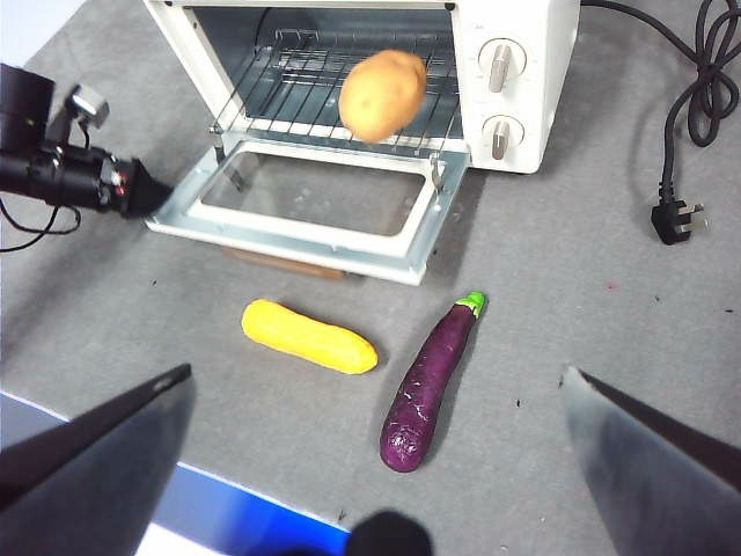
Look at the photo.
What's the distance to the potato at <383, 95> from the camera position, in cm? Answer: 44.1 cm
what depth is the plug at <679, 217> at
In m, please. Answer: 0.440 m
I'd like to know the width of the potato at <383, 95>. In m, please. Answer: 0.091 m
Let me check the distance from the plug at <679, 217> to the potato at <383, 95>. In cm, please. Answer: 26.8 cm
